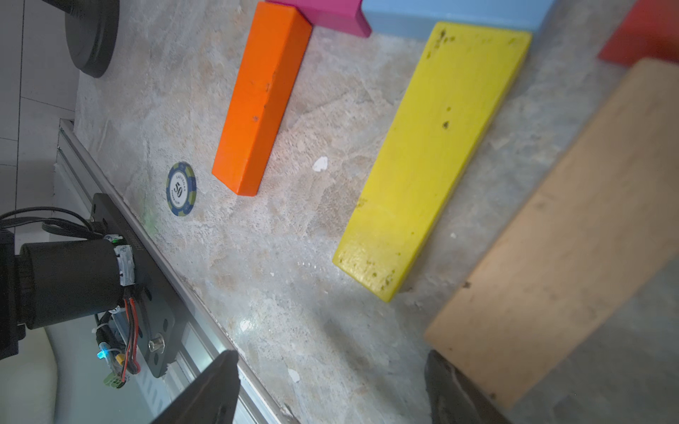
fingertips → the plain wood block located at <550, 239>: 8 centimeters
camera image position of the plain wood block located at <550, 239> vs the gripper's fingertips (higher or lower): higher
